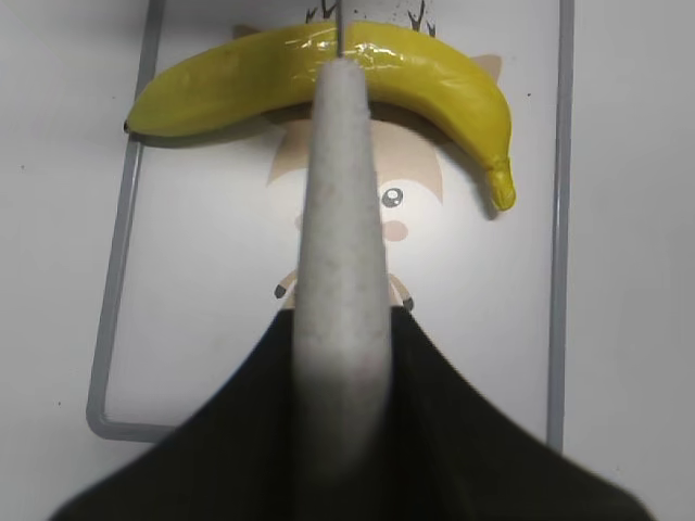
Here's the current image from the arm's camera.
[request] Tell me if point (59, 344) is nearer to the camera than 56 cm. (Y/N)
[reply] Y
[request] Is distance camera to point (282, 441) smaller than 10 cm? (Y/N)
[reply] Y
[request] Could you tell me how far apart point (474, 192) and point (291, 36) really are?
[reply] 11.6 cm
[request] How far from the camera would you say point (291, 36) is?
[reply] 24.3 cm
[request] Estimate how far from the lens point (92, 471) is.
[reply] 25.1 cm
